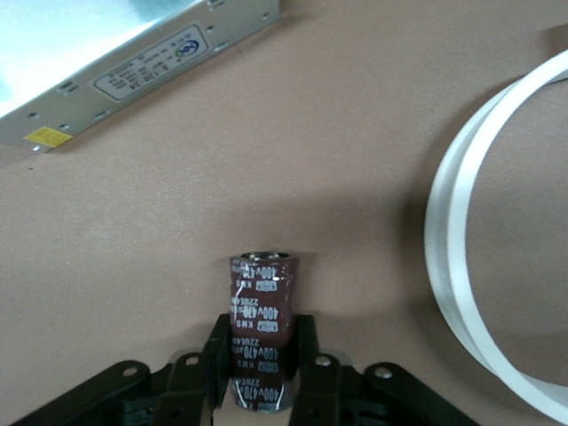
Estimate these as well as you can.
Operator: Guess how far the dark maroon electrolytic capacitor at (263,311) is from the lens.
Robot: 13.7 centimetres.
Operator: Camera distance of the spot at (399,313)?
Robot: 16.2 centimetres.
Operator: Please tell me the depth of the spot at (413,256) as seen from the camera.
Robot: 16.1 centimetres.
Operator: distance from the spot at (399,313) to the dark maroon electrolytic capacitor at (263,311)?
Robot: 6.8 centimetres.
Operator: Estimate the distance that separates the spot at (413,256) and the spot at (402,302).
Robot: 2.2 centimetres.
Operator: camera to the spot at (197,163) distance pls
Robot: 16.2 centimetres.
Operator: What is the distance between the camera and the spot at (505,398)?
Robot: 16.1 centimetres.
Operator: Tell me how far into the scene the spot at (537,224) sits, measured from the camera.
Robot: 16.0 centimetres.
